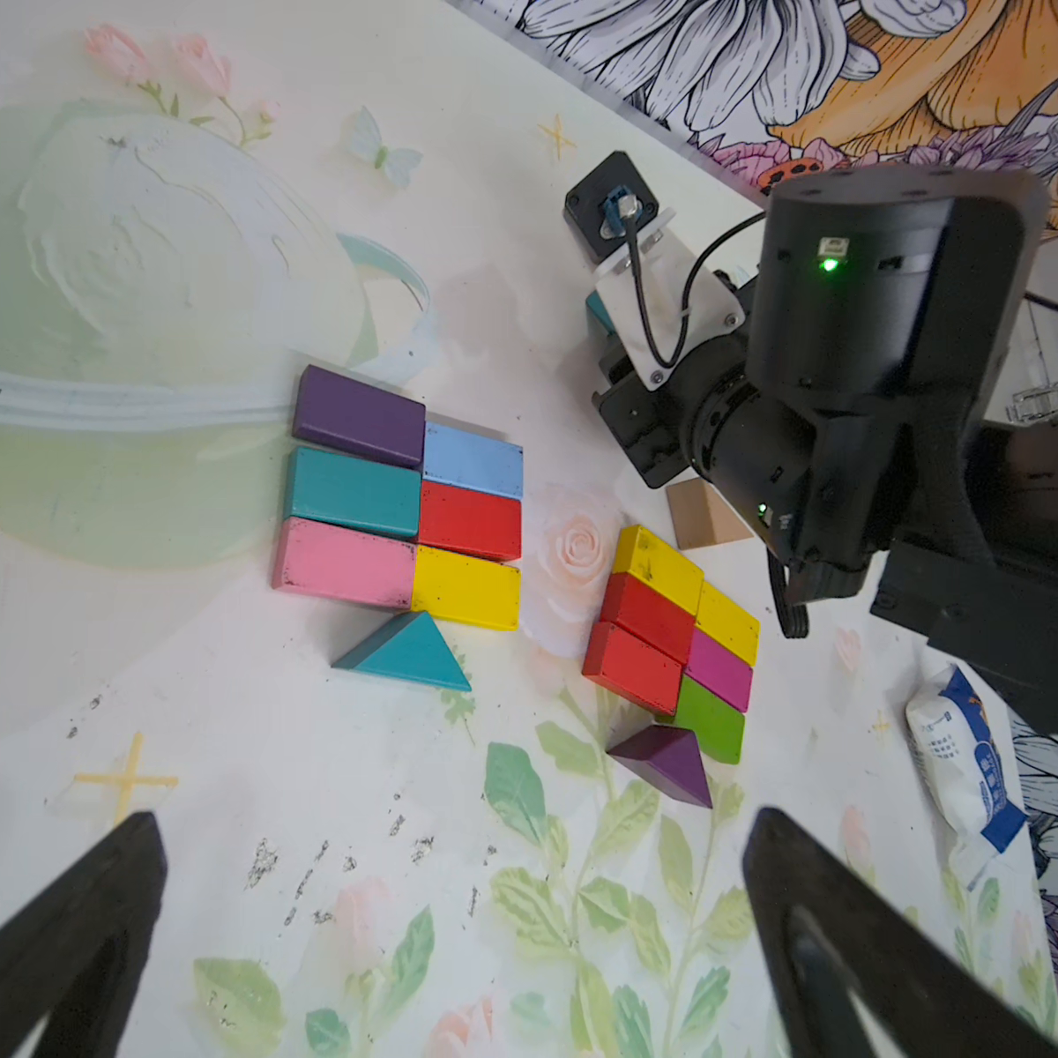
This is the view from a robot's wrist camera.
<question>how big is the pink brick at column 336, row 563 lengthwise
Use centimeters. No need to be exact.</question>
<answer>6 centimeters</answer>
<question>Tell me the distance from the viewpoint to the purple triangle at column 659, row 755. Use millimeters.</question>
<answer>313 millimeters</answer>
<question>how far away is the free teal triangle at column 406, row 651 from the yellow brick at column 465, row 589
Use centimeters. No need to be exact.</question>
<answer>5 centimeters</answer>
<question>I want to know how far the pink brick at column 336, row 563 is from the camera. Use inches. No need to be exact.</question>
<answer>10 inches</answer>
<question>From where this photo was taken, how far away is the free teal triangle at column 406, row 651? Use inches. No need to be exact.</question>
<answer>10 inches</answer>
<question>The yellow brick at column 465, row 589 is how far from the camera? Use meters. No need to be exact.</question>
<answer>0.29 meters</answer>
